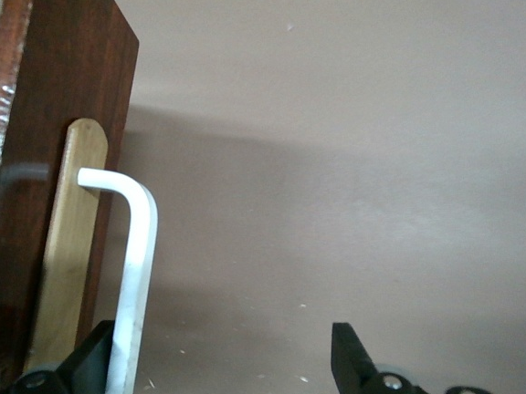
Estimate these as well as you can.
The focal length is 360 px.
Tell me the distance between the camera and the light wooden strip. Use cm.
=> 15.1 cm
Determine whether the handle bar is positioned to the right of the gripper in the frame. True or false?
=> false
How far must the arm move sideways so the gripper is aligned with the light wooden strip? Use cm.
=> left 6.7 cm
